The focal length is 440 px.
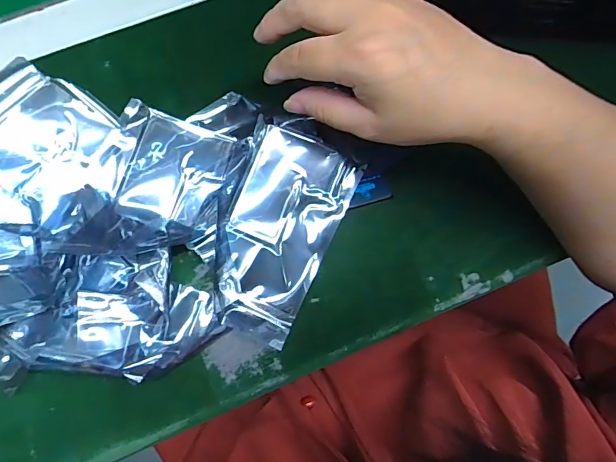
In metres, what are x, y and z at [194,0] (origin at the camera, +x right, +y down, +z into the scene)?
(-0.092, -0.186, 0.347)

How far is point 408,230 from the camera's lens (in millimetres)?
322

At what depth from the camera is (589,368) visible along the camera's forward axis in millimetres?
299

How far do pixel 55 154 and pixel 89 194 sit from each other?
0.034 metres

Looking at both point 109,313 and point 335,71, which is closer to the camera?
point 335,71

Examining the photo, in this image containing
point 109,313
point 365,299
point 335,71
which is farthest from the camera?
point 365,299

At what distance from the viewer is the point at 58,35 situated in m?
0.331

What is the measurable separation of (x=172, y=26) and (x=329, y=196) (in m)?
0.191

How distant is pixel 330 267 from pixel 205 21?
220mm

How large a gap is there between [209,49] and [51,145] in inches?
5.68

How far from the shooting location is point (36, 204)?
265 mm

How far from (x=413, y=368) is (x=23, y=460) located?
0.268 m

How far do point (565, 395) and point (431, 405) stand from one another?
0.245 ft

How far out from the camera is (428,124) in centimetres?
22.5

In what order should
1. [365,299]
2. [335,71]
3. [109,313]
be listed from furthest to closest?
1. [365,299]
2. [109,313]
3. [335,71]

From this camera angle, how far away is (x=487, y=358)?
310 millimetres

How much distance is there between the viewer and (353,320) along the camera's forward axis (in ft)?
1.005

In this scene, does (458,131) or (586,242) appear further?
(586,242)

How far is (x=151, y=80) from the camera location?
0.337 m

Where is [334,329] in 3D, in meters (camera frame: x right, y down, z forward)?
(0.018, 0.068, 0.304)

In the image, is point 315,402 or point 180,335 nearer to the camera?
point 180,335

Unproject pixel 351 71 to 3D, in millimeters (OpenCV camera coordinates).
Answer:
(21, -77, 212)

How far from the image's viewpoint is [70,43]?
1.078ft
